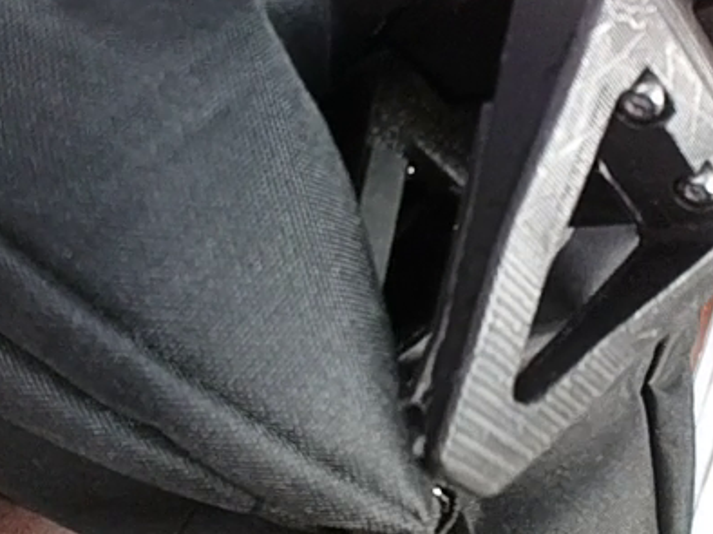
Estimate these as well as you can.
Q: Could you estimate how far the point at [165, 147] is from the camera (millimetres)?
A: Seen from the camera, the point at [165, 147] lies at a depth of 67 mm.
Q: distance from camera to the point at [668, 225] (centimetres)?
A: Relative to the camera, the point at [668, 225] sits at a depth of 9.9 cm.
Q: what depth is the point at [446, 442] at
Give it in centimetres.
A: The camera is separated from the point at [446, 442] by 8.0 cm.
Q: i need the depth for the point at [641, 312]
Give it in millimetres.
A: From the lens, the point at [641, 312] is about 91 mm away.
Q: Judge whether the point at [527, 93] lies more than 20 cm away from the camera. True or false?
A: false
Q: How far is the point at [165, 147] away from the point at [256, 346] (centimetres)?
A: As the crow flies, the point at [165, 147] to the point at [256, 346] is 2.5 cm.
